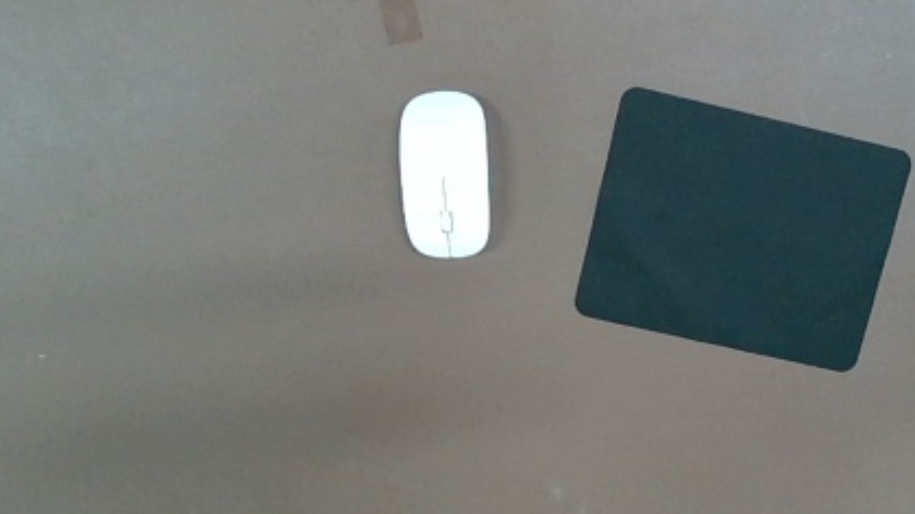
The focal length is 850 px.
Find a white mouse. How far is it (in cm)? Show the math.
Position in the image: (445, 201)
Opposite edges: (441, 92), (447, 257)
Size in pixels = sqrt((447 - 441)^2 + (257 - 92)^2) = 165 px
Actual size ≈ 11.2 cm
Distance from the camera = focal length * actual size / size in pixels = 850 * 11.2 / 165 = 57.7 cm
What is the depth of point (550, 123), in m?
0.578
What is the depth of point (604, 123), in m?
0.579
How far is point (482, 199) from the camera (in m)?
0.571
